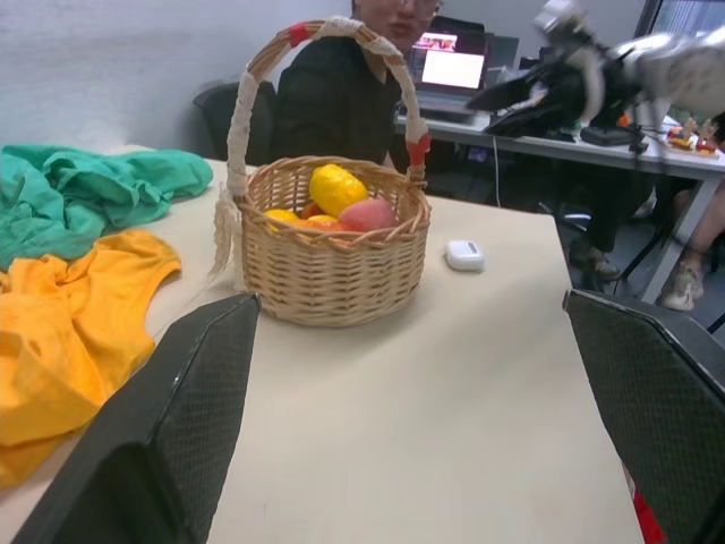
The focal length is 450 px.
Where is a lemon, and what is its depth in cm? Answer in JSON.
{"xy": [335, 189], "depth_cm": 48.8}
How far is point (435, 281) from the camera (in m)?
0.51
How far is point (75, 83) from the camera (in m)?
0.75
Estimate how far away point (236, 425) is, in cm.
8.2
